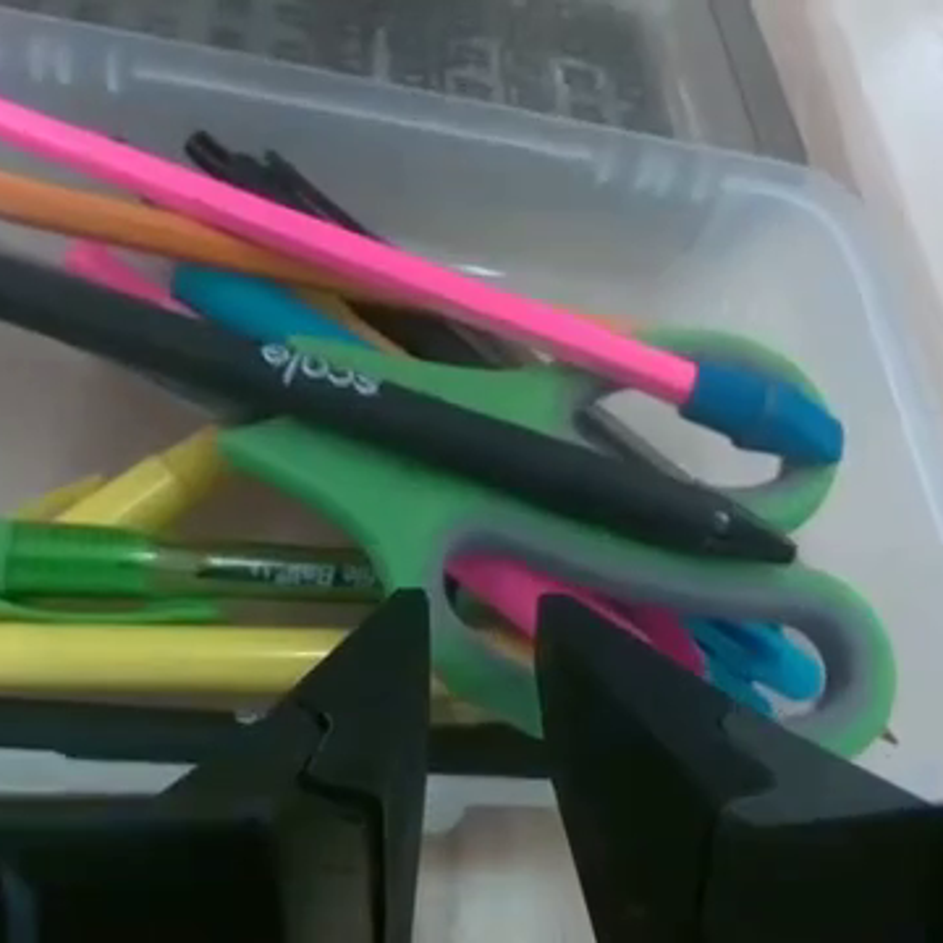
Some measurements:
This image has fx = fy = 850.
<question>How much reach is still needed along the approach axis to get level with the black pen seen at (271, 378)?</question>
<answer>approx. 2.2 centimeters</answer>
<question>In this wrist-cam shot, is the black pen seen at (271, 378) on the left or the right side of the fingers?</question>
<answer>left</answer>
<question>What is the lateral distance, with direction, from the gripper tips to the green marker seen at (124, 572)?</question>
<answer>left: 5.0 centimeters</answer>
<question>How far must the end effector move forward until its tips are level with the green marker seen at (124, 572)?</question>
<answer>approx. 1.3 centimeters</answer>
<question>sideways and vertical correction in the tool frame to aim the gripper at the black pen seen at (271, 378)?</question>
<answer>left: 2.9 centimeters, up: 2.7 centimeters</answer>
